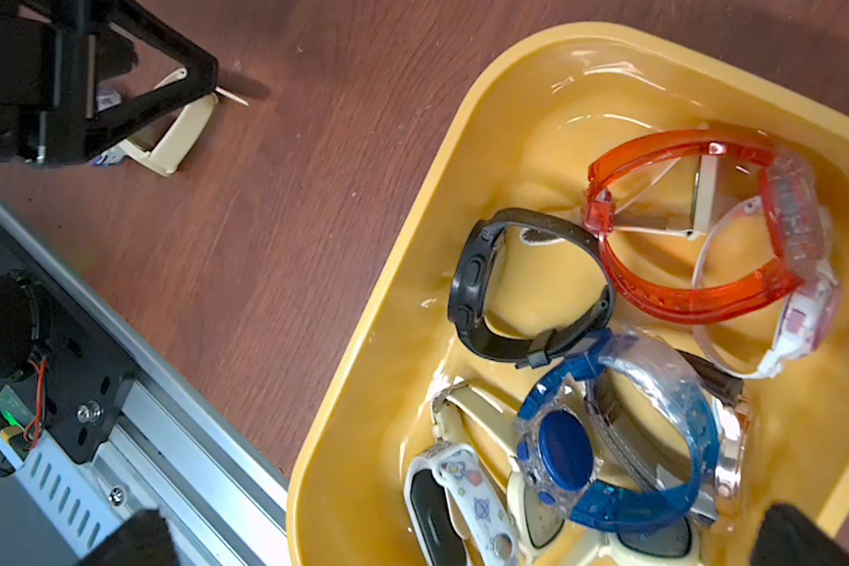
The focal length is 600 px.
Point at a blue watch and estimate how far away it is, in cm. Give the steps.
Location: (552, 438)
Endpoints: (567, 516), (674, 350)
Size in pixels = √((674 - 567)² + (516 - 350)²) = 197 px
Real size ≈ 7.8 cm
Distance = focal length × real size / size in pixels = 600 × 7.8 / 197 = 23.8 cm
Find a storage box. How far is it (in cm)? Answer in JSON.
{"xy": [593, 84], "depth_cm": 25.0}
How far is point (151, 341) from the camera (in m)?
0.358
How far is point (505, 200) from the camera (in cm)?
27.2
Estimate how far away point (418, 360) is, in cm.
28.0
